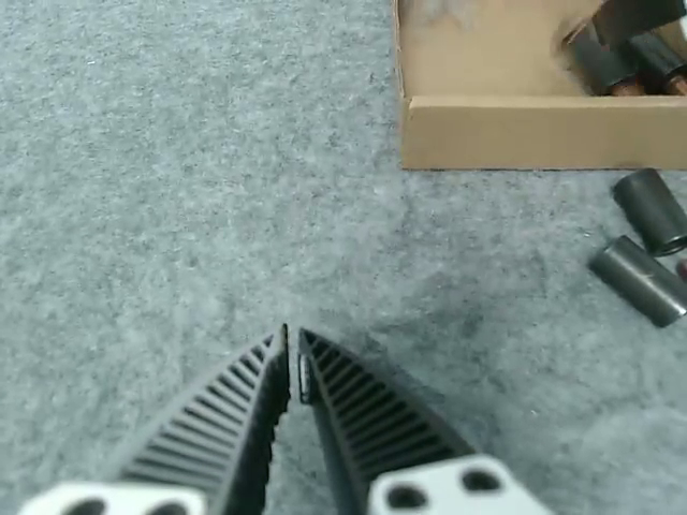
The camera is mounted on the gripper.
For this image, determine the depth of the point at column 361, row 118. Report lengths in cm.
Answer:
23.0 centimetres
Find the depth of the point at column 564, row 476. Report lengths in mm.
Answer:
160 millimetres
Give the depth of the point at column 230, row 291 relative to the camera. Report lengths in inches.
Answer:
7.4 inches
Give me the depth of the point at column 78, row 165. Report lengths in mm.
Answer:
221 millimetres
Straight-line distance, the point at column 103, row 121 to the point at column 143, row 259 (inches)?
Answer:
3.3 inches
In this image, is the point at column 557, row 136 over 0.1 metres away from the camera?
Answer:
yes
